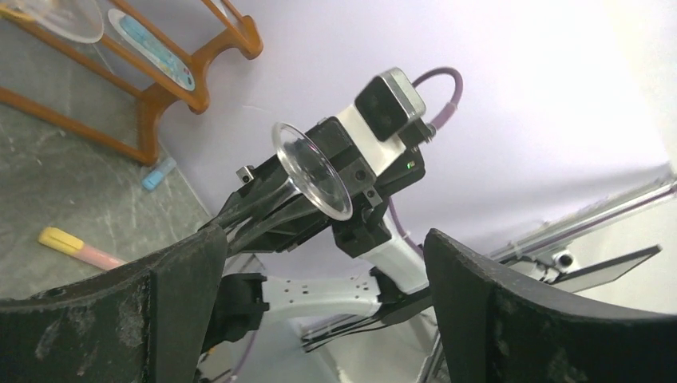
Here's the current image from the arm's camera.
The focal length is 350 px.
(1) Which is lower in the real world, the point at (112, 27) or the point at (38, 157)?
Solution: The point at (38, 157) is lower.
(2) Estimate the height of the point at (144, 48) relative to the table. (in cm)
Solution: Its height is 15.4 centimeters.
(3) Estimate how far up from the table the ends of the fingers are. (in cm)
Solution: I'd estimate 39.8 centimeters.
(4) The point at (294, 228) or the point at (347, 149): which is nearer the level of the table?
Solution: It's the point at (294, 228).
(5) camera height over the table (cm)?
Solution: The camera is at 44.8 centimeters.
